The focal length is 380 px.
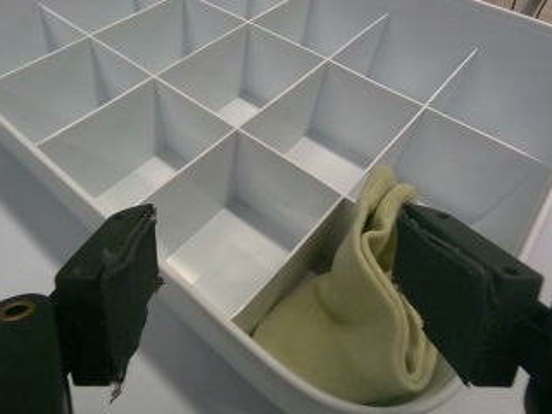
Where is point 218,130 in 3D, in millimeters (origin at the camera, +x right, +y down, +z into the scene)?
(-30, -39, 191)

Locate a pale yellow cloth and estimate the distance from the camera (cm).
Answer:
[345, 328], 13.9 cm

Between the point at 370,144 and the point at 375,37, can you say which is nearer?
the point at 370,144

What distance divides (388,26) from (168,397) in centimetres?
26.1

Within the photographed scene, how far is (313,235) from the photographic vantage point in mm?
154

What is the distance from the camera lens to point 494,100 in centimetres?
24.7

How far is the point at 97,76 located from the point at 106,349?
0.22 metres

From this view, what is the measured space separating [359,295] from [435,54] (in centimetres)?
19.6

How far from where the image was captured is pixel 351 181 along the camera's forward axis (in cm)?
23.9

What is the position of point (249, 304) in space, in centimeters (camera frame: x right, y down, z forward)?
(-1.0, 3.5, 13.3)

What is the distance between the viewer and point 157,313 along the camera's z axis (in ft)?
0.60

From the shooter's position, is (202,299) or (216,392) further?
(216,392)

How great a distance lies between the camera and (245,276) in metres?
0.20

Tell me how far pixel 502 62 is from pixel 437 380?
207 mm

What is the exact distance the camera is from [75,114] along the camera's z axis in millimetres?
240

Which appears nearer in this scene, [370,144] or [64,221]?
[64,221]

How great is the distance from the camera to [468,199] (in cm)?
21.7

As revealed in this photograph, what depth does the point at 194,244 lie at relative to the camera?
0.667ft
